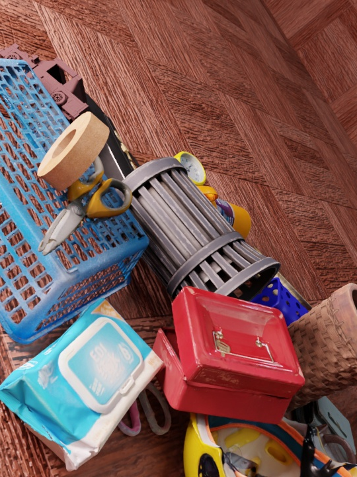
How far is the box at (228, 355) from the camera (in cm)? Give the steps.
Opposite edges: (152, 348), (295, 349)
Physical size across the view ≈ 17.6 cm
Size in pixels = √((295 - 152)² + (349 - 348)²) = 143 px
Focal length ≈ 610 px
Depth = focal length · physical size / size in pixels = 610 · 17.6 / 143 = 75.1 cm
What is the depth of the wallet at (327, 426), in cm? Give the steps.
Opposite edges: (307, 404), (356, 461)
Physical size across the view ≈ 13.1 cm
Size in pixels = √((356 - 307)² + (461 - 404)²) = 75 px
Depth = focal length · physical size / size in pixels = 610 · 13.1 / 75 = 106.5 cm
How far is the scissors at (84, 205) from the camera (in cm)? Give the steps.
Opposite edges: (115, 178), (44, 254)
Physical size across the view ≈ 12.3 cm
Size in pixels = √((115 - 44)² + (254 - 178)²) = 104 px
Depth = focal length · physical size / size in pixels = 610 · 12.3 / 104 = 72.1 cm
